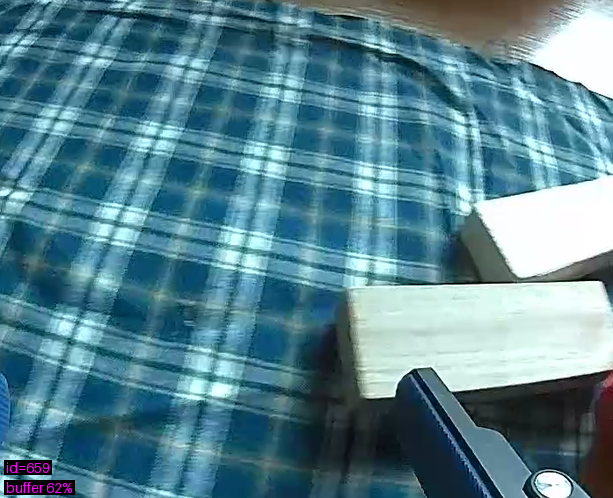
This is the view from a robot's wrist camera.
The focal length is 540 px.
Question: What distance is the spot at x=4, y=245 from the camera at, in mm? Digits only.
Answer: 142

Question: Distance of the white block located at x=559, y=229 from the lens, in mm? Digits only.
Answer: 169

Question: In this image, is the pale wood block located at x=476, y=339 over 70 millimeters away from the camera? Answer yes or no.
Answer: Yes

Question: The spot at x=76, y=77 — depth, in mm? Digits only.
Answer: 186

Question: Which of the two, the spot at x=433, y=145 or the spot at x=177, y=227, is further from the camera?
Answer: spot at x=433, y=145

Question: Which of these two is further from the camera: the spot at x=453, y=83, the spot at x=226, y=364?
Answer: spot at x=453, y=83

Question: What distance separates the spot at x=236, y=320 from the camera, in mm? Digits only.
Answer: 145

